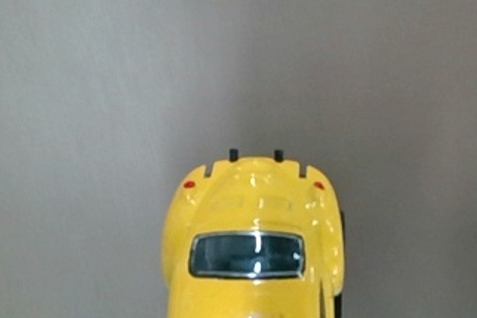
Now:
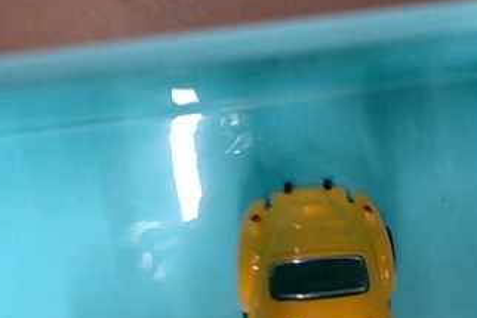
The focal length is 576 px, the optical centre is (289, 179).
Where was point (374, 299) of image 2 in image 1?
moved
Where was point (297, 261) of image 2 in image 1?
moved
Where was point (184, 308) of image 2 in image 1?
out of view
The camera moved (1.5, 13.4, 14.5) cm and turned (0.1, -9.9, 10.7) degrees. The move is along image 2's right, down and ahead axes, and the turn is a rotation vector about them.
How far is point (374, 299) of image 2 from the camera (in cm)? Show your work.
Match in image 1: it moved, so can't triangulate
Depth ≈ 13.8 cm
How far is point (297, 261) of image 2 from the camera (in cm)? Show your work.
Match in image 1: it moved, so can't triangulate
Depth ≈ 13.8 cm
